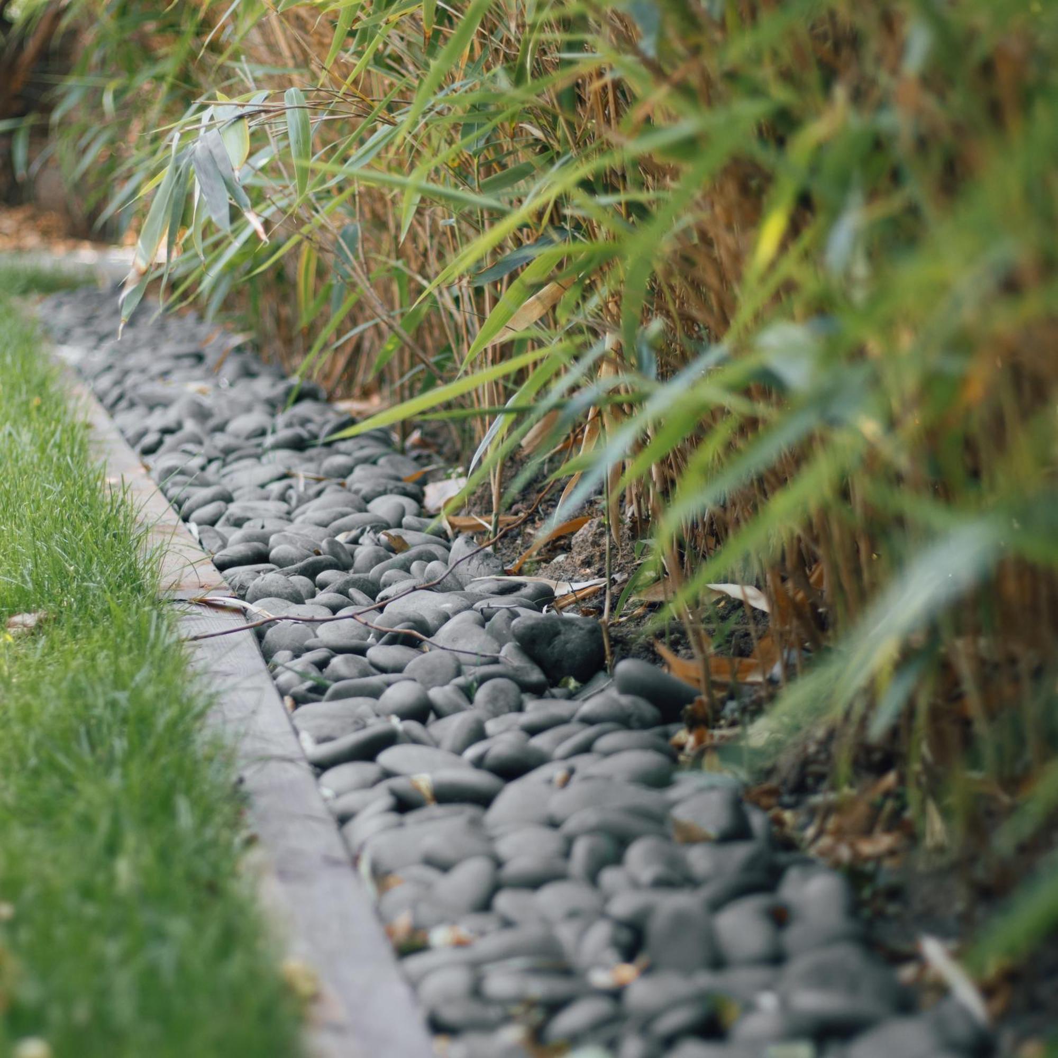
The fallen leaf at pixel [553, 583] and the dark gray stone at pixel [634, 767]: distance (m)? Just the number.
0.40
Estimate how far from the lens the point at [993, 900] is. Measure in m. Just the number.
1.12
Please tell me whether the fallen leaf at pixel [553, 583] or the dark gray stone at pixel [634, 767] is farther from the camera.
fallen leaf
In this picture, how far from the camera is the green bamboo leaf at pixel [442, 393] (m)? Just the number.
1.25
